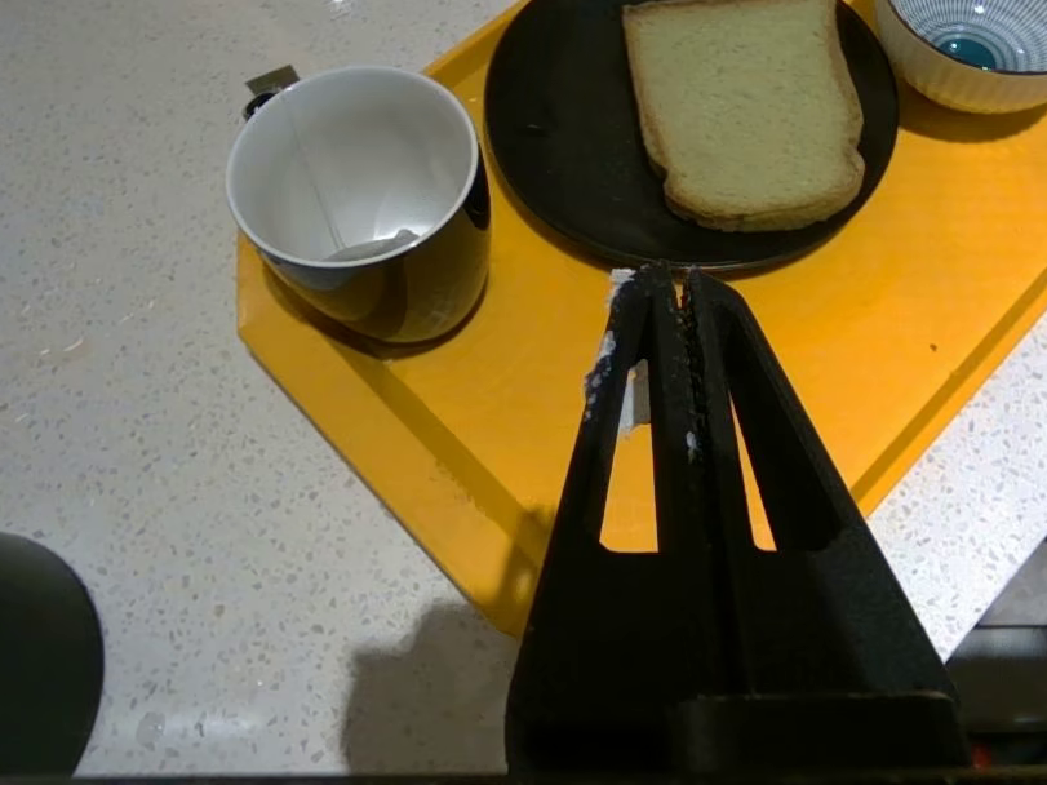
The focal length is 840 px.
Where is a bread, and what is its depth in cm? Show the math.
Position in the image: (745, 96)
Endpoints: (642, 127), (855, 96)
Size in pixels = √((855 - 642)² + (127 - 96)²) = 215 px
True size ≈ 10.3 cm
Distance from the camera = focal length · true size / size in pixels = 840 · 10.3 / 215 = 40.2 cm
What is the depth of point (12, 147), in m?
0.431
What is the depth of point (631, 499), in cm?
33.7
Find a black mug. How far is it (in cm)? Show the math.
Position in the image: (355, 167)
Endpoints: (358, 66), (358, 332)
Size in pixels = 332 - 66 = 266 px
True size ≈ 10.2 cm
Distance from the camera = focal length · true size / size in pixels = 840 · 10.2 / 266 = 32.2 cm
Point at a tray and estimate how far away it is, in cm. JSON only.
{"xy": [900, 311], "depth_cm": 37.8}
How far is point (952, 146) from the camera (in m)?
0.419
